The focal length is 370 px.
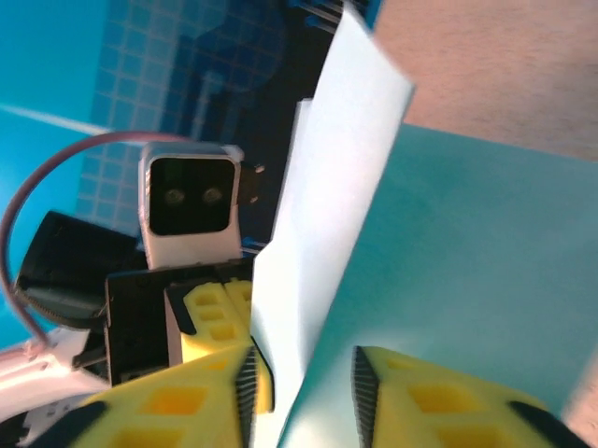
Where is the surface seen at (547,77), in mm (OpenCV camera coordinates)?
(192, -118, 282)

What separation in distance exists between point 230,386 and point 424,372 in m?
0.04

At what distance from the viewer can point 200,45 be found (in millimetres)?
624

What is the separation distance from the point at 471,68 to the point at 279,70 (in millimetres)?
392

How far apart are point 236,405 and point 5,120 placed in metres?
0.66

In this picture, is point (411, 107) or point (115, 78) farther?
point (115, 78)

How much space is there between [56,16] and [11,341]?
512mm

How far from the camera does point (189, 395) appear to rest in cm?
6.9

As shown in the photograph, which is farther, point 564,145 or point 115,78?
point 115,78

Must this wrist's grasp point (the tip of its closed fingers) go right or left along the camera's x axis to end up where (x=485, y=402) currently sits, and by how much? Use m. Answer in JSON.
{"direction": "right", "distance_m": 0.030}

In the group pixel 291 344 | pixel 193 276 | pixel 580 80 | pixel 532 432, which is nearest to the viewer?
pixel 532 432

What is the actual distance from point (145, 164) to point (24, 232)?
0.55 meters

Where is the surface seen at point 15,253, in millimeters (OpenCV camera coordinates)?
(-450, 41, 571)

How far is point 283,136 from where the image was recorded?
708mm

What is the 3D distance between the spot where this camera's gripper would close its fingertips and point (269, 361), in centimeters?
4.0

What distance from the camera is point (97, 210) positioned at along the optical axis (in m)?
0.64

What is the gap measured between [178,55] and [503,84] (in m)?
0.52

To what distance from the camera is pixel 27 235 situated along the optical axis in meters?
0.57

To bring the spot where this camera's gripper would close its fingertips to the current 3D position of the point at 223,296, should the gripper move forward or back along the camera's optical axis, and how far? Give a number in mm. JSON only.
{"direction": "forward", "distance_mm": 70}

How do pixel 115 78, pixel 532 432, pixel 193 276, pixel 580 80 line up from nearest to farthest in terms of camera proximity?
pixel 532 432 → pixel 193 276 → pixel 580 80 → pixel 115 78

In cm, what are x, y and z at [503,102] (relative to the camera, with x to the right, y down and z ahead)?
(17.8, -11.0, 31.8)

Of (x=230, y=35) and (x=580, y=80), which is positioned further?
(x=230, y=35)

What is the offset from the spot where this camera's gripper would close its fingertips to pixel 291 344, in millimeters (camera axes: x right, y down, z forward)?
(-4, 2, 20)

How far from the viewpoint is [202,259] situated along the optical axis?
19.6cm

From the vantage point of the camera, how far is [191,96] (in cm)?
64.6

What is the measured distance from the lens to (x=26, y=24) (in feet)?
1.76

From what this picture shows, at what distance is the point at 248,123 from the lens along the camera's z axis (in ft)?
2.25
